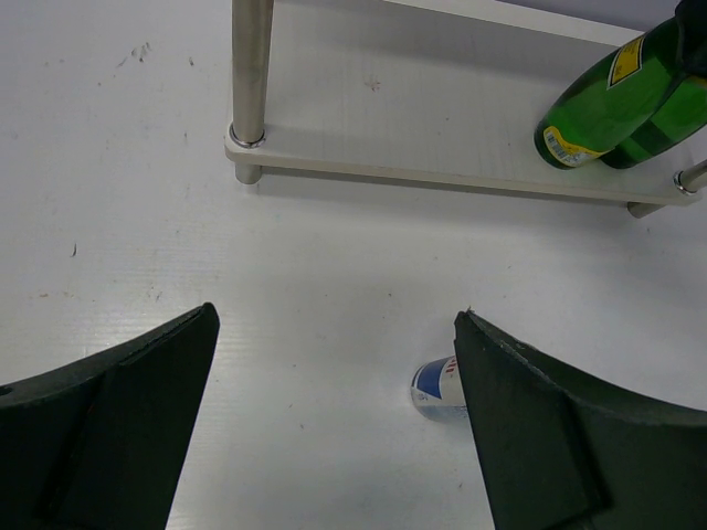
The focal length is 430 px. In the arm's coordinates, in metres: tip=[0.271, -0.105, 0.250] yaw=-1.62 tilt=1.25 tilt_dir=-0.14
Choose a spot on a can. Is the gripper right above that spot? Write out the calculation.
Can: at (435, 391)
Going straight down, the gripper lands at: (274, 381)
Offset right in the image ~ 0.120 m
Offset up in the image ~ -0.008 m
Image right, in the arm's axes = (cos(yaw), sin(yaw)) = (cos(-1.62), sin(-1.62)) = (-0.049, -0.999)
Image up, in the arm's axes = (-sin(yaw), cos(yaw)) = (0.999, -0.049)
Move = offset right * image right + offset up * image up = 0.120 * (-0.049, -0.999) + (-0.008) * (0.999, -0.049) = (-0.014, -0.119) m
Target = tip + move = (0.271, -0.105) + (-0.014, -0.119) = (0.257, -0.224) m
Length of the move = sqrt((-0.014)**2 + (-0.119)**2) = 0.120 m
Lined up (within 0.02 m)? 0.120 >= 0.02, so no
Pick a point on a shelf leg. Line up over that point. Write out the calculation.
Shelf leg: at (254, 21)
Going straight down, the gripper lands at: (274, 381)
Offset right in the image ~ -0.041 m
Offset up in the image ~ 0.183 m
Image right, in the arm's axes = (cos(yaw), sin(yaw)) = (cos(-1.62), sin(-1.62)) = (-0.049, -0.999)
Image up, in the arm's axes = (-sin(yaw), cos(yaw)) = (0.999, -0.049)
Move = offset right * image right + offset up * image up = -0.041 * (-0.049, -0.999) + 0.183 * (0.999, -0.049) = (0.185, 0.032) m
Target = tip + move = (0.271, -0.105) + (0.185, 0.032) = (0.456, -0.073) m
Length of the move = sqrt(0.185**2 + 0.032**2) = 0.188 m
Already lined up (within 0.02 m)? 0.188 >= 0.02, so no
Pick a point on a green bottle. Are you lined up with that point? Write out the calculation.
Green bottle: at (616, 94)
Going straight down, the gripper lands at: (274, 381)
Offset right in the image ~ 0.241 m
Offset up in the image ~ 0.217 m
Image right, in the arm's axes = (cos(yaw), sin(yaw)) = (cos(-1.62), sin(-1.62)) = (-0.049, -0.999)
Image up, in the arm's axes = (-sin(yaw), cos(yaw)) = (0.999, -0.049)
Move = offset right * image right + offset up * image up = 0.241 * (-0.049, -0.999) + 0.217 * (0.999, -0.049) = (0.205, -0.251) m
Target = tip + move = (0.271, -0.105) + (0.205, -0.251) = (0.476, -0.356) m
Length of the move = sqrt(0.205**2 + (-0.251)**2) = 0.324 m
Lined up (within 0.02 m)? 0.324 >= 0.02, so no
